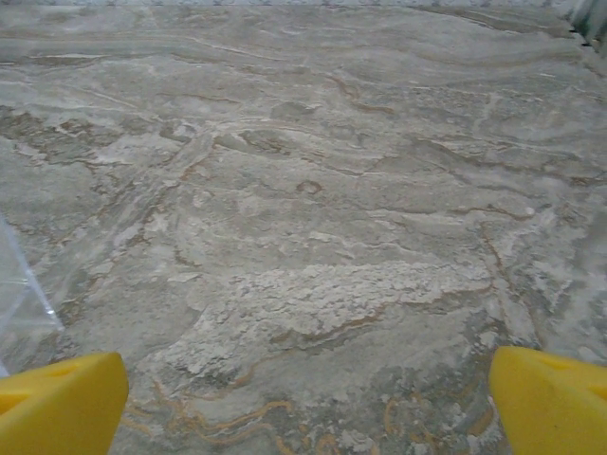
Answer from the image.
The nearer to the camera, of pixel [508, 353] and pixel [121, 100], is pixel [508, 353].
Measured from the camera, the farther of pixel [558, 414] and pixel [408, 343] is pixel [408, 343].
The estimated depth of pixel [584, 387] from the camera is seven centimetres.
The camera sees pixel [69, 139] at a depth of twenty-five centimetres.
